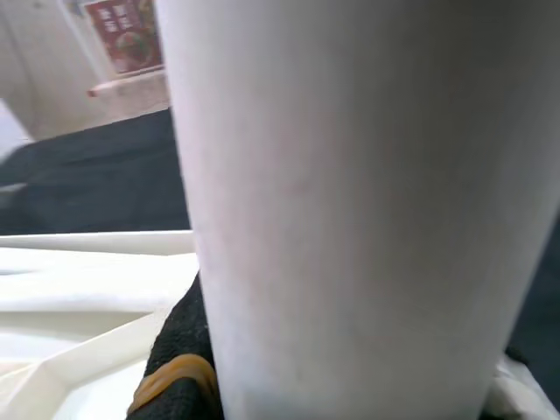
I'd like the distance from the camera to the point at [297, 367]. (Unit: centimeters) About 6 cm
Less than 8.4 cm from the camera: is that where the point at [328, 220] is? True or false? True
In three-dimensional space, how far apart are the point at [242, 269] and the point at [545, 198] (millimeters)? About 45 mm
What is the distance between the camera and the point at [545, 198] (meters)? About 0.05 m
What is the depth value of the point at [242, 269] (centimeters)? About 6 cm
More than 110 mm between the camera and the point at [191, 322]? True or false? False
